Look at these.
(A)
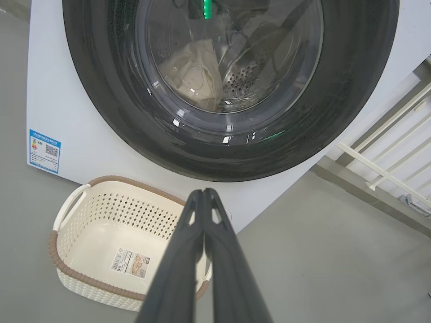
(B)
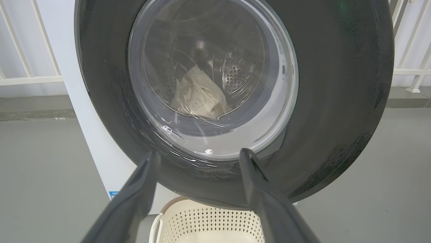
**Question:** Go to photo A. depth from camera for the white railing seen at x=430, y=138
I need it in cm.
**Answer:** 138.9 cm, roughly.

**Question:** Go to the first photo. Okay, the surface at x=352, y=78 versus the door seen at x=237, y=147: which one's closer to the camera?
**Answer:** The surface at x=352, y=78, I think.

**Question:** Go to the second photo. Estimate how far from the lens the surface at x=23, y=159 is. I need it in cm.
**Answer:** Somewhere near 80.0 cm.

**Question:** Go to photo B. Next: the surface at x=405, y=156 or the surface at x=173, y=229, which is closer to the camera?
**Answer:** The surface at x=173, y=229 is nearer.

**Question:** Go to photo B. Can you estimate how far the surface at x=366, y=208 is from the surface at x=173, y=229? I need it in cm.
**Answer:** Around 60.7 cm.

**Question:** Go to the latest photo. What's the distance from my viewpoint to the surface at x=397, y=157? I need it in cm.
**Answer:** Estimated at 87.3 cm.

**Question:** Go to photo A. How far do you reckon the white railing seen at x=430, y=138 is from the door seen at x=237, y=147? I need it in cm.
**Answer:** 168.3 cm or so.

